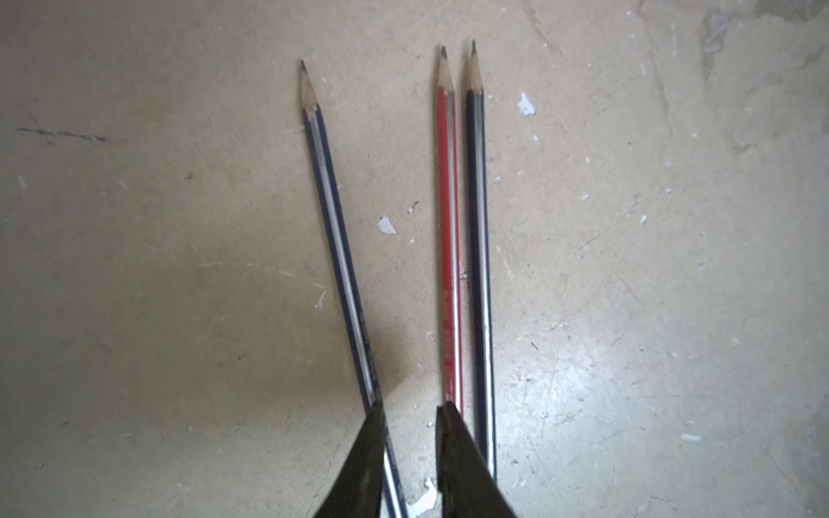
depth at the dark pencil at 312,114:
0.11 m
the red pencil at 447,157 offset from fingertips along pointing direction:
0.05 m
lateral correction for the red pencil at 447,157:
right
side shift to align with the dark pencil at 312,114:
left by 0.04 m
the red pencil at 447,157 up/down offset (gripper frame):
up by 0.07 m
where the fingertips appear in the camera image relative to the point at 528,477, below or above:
above
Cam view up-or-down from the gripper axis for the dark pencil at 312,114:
up
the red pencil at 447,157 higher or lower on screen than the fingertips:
higher
